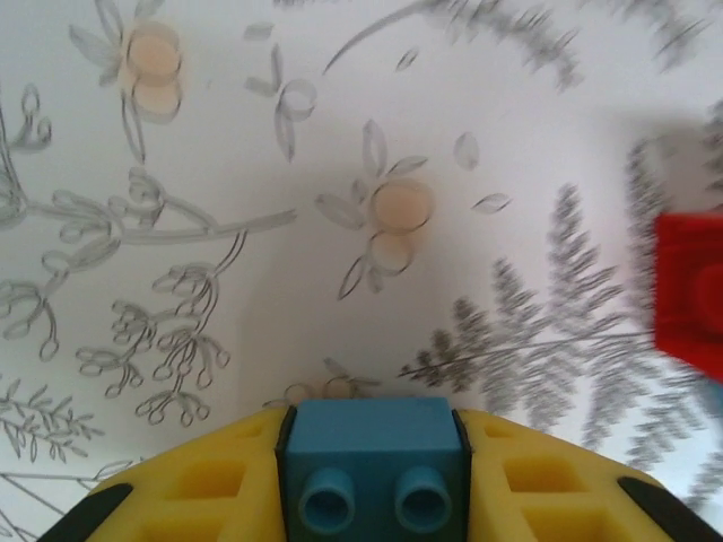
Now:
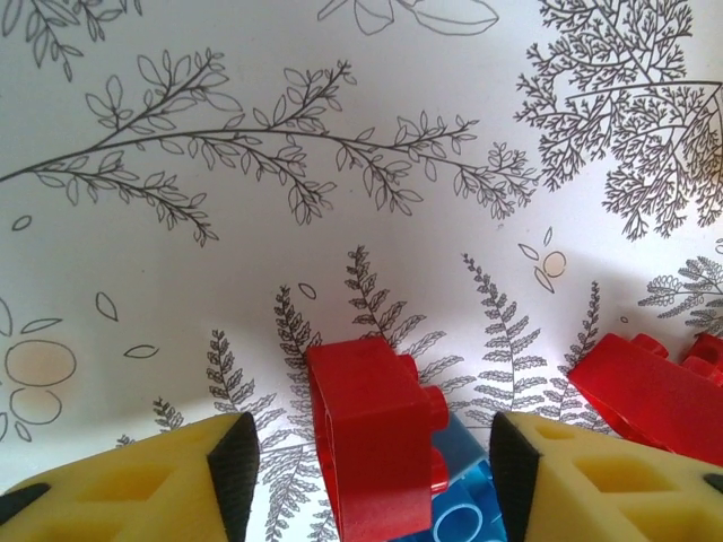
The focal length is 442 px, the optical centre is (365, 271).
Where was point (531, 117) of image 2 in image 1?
out of view
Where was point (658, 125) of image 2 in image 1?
out of view
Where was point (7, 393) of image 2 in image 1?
[369, 236]
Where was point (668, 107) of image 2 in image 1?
out of view
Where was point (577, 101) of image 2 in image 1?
out of view
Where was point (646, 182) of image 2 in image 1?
out of view
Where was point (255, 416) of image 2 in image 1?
[594, 290]
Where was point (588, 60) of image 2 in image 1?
out of view
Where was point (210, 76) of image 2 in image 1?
out of view
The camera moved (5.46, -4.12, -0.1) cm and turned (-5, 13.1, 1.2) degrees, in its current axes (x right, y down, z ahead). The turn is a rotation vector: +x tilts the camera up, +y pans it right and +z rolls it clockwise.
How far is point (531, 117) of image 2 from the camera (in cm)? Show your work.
Same point in image 1: out of view, so can't triangulate
Depth ≈ 10.8 cm
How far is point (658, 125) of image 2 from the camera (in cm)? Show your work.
Same point in image 1: out of view, so can't triangulate
Depth ≈ 11.9 cm
